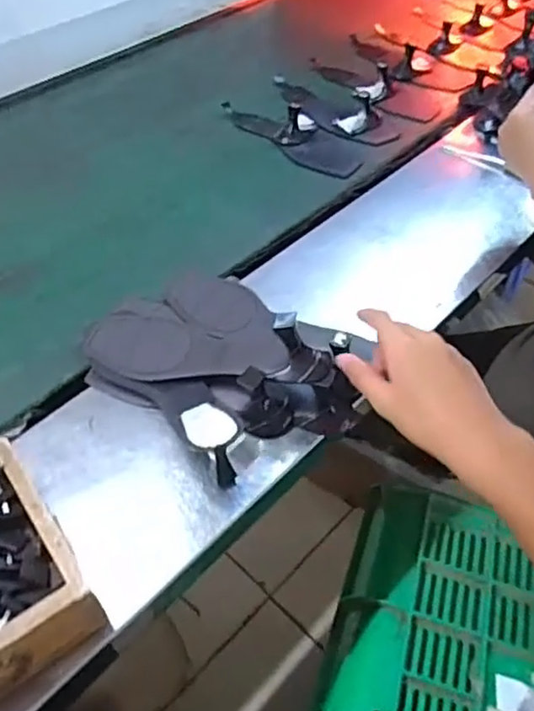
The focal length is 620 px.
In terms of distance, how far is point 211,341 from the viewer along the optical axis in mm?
594

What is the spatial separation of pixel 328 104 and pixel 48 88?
464 millimetres

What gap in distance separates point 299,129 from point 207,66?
27.8 centimetres

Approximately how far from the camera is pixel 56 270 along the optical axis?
71.6 centimetres

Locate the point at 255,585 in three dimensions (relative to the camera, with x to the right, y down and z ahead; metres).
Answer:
(-0.023, 0.457, 1.258)

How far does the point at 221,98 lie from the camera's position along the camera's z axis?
99.6 centimetres

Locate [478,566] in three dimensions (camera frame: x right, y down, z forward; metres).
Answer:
(0.236, 0.235, 0.712)

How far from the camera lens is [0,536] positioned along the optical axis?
1.449 ft

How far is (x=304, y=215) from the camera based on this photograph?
803mm

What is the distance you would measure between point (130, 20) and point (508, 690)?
4.073 ft

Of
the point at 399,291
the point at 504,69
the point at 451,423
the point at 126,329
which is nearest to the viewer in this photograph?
the point at 451,423

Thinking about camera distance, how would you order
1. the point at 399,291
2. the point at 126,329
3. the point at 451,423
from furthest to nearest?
1. the point at 399,291
2. the point at 126,329
3. the point at 451,423

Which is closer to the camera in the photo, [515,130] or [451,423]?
[451,423]

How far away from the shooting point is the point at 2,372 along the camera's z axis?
2.053ft

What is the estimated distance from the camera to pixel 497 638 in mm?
663

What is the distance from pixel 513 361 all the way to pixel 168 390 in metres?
0.41

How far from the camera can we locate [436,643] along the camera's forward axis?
66.4 cm

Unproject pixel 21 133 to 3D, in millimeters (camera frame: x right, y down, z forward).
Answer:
(-384, -348, 953)

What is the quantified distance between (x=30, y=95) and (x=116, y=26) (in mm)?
284

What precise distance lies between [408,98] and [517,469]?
767mm

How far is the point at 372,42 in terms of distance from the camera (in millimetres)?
1132

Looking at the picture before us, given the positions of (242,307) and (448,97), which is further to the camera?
(448,97)
